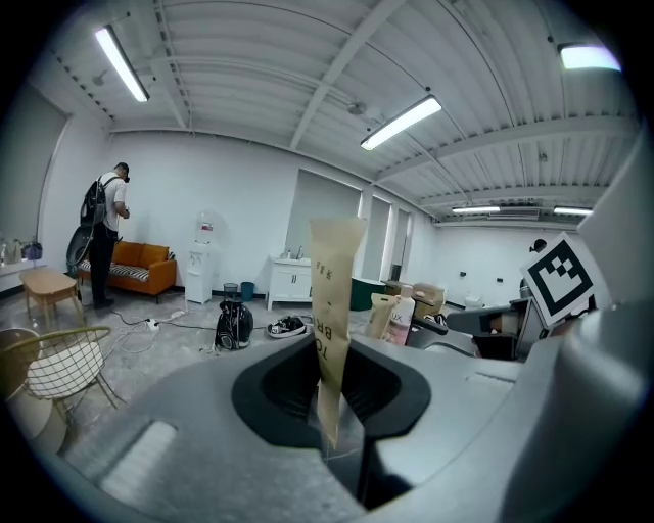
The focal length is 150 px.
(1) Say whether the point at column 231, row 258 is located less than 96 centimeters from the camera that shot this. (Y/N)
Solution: N.
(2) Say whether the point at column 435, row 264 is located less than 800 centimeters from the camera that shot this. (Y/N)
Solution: Y.
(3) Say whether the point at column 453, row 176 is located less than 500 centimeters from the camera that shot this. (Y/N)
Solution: Y.
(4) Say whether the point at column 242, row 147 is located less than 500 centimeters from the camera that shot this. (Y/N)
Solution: Y.
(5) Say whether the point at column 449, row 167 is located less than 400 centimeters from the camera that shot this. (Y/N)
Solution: Y.
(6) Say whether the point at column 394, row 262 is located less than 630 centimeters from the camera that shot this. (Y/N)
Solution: Y.
